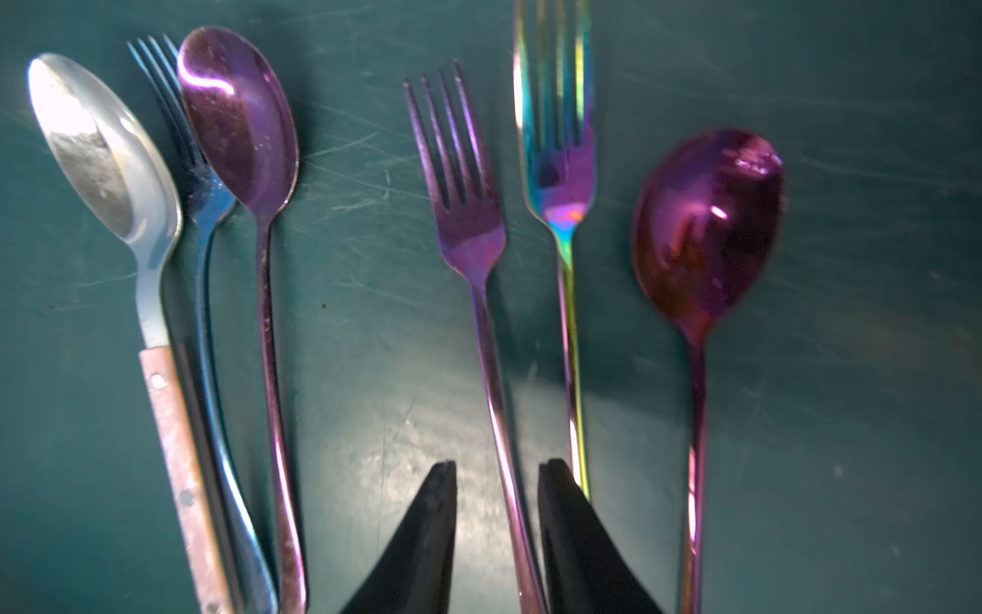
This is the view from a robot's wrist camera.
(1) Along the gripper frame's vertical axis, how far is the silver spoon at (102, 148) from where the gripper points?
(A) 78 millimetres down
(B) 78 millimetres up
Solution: (B)
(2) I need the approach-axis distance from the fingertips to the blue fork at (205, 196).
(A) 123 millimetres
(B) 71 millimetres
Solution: (B)
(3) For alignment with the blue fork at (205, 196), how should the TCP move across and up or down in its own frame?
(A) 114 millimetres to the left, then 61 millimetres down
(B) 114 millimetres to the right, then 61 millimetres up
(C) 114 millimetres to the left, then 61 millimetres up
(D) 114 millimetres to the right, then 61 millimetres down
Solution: (C)
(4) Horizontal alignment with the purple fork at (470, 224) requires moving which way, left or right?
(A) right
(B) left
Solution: (B)
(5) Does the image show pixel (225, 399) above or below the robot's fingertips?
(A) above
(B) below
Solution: (A)
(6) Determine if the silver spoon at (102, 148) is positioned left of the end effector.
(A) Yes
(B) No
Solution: (A)
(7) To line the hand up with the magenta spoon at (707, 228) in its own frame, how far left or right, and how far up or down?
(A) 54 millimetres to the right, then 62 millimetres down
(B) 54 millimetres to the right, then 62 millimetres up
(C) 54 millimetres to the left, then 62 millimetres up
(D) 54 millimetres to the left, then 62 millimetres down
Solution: (B)
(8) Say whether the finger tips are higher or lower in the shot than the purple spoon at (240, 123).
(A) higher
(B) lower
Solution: (B)
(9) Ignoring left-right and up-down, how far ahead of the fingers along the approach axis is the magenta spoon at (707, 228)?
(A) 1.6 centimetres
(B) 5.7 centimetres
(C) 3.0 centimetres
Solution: (C)
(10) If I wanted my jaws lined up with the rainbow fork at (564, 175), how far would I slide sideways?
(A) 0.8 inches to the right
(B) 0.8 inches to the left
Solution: (A)
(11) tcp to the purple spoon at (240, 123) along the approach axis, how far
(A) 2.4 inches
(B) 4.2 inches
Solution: (A)
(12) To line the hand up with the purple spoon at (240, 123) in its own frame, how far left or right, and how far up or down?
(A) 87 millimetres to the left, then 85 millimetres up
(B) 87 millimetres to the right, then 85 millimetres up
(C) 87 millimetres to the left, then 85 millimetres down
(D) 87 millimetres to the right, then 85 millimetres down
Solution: (A)
